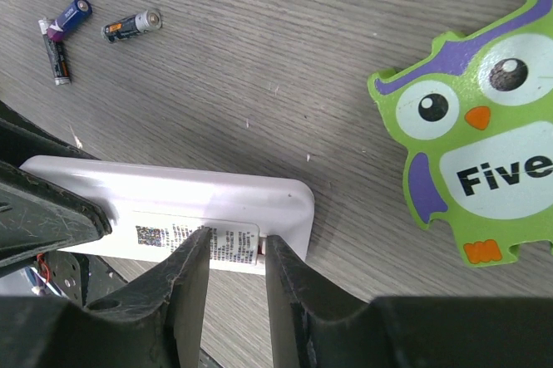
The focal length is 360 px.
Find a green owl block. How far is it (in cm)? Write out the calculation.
Pixel: (486, 114)
Opposite edges: (462, 35), (532, 241)
Size in the image = sqrt((532 - 462)**2 + (241 - 35)**2) = 218 px
Actual size ~ 6.0 cm
Distance from the camera = focal length * actual size / size in the image = 360 * 6.0 / 218 = 9.9 cm
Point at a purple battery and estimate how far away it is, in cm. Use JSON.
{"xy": [71, 22], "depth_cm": 22.0}
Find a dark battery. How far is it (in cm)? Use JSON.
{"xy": [144, 22], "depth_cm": 18.0}
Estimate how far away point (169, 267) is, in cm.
10.2
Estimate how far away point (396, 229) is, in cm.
14.3
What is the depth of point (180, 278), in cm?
9.3
